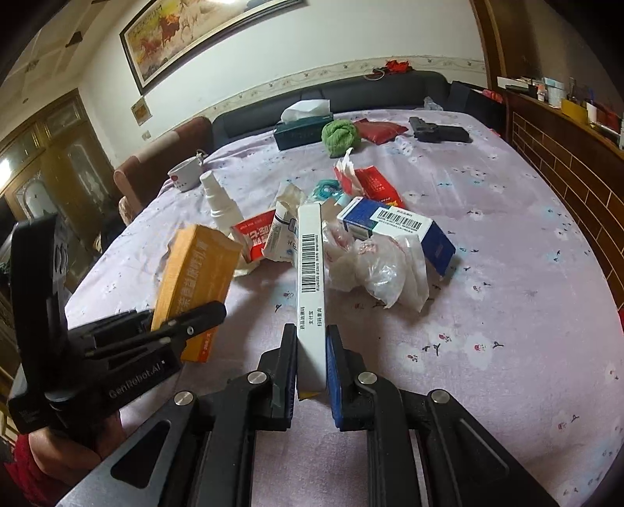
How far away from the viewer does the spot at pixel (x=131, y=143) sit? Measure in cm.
210.7 centimetres or so.

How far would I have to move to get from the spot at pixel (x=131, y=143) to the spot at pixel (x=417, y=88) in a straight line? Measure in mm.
approx 3141 millimetres

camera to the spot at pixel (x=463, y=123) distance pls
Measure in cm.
I'd estimate 41.2 centimetres.

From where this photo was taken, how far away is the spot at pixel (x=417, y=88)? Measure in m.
The camera is 1.014 metres from the spot at pixel (x=417, y=88).

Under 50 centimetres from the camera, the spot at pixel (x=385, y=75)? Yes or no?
No.

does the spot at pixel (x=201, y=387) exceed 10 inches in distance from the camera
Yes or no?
No.

